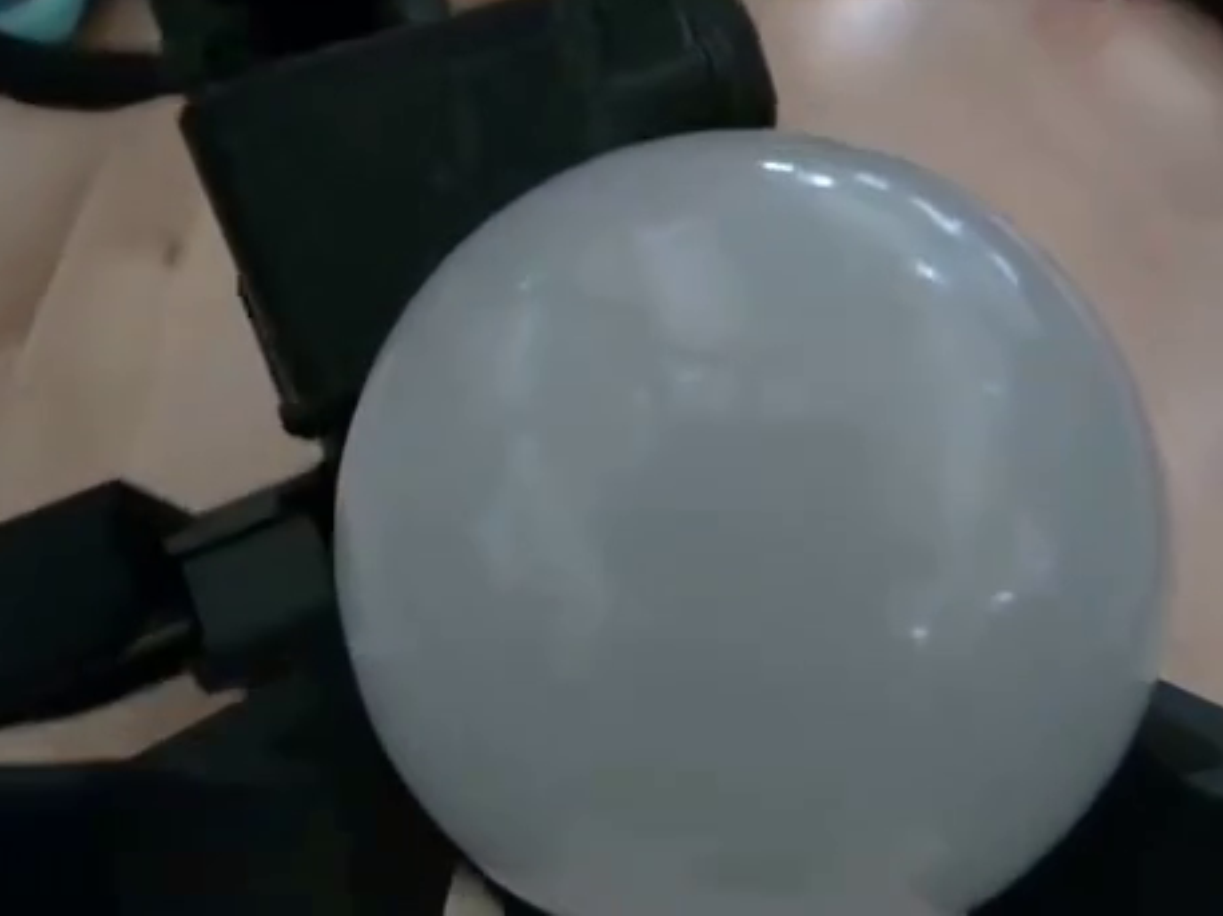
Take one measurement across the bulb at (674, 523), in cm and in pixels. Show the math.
Actual size ≈ 6.1 cm
Opposite edges: (337, 523), (1162, 523)
Size in pixels = 1162 - 337 = 825 px
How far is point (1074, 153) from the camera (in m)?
0.35
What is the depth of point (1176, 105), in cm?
37.6
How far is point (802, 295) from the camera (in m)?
0.06
